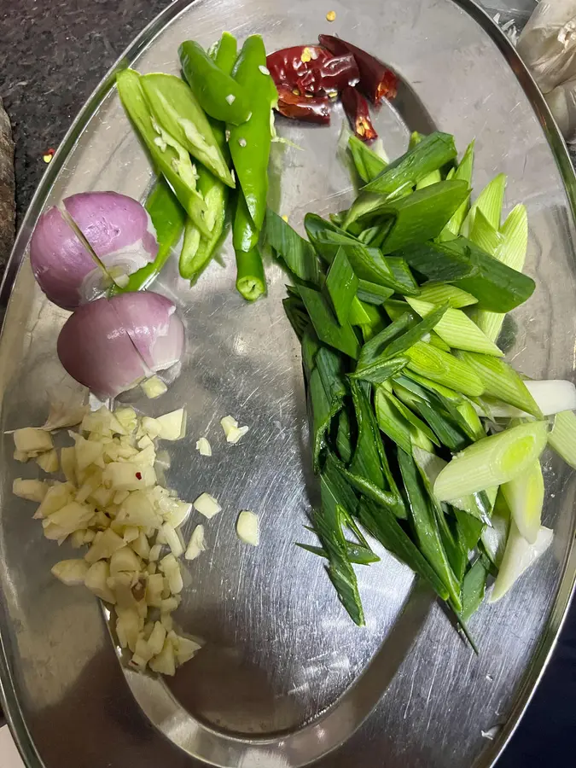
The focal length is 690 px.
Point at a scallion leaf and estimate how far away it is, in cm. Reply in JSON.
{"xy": [427, 526], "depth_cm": 27.8}
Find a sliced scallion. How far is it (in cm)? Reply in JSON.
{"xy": [508, 257], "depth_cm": 29.7}
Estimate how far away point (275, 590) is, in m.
0.32
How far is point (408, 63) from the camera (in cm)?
33.9
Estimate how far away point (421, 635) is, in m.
0.30
